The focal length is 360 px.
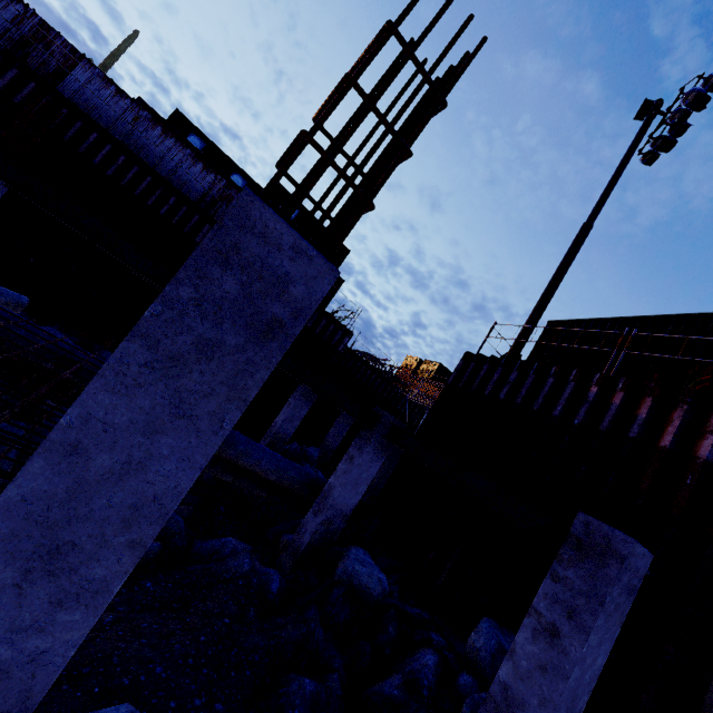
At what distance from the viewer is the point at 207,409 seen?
5.54 ft

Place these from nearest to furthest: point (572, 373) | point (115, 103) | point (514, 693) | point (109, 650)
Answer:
point (514, 693), point (109, 650), point (572, 373), point (115, 103)

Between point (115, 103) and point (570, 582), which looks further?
point (115, 103)

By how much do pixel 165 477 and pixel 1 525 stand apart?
575mm

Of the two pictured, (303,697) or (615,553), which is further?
(303,697)

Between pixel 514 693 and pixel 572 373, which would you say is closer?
pixel 514 693

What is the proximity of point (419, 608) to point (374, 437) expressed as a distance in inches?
136

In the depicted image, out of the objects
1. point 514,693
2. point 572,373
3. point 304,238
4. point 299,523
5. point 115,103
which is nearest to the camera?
point 304,238

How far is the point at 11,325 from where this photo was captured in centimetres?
662

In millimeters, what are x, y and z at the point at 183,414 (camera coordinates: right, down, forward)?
(-798, 269, 1643)

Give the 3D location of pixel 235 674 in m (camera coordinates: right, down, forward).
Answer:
(-1.54, 4.05, 4.54)

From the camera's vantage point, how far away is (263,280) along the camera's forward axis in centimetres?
172

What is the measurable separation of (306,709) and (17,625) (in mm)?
4356

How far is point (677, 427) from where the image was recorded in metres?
6.20

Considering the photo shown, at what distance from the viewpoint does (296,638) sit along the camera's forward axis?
5.23 m

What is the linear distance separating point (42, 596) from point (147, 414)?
84 centimetres

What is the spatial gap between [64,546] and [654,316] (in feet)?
38.4

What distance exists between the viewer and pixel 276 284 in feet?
5.76

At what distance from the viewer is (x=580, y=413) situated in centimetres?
754

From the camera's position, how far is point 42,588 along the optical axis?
149 centimetres

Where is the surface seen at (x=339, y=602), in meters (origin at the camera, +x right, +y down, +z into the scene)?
(-0.32, 4.52, 6.55)

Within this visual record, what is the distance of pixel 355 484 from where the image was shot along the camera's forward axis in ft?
26.6

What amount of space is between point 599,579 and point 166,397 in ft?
15.6
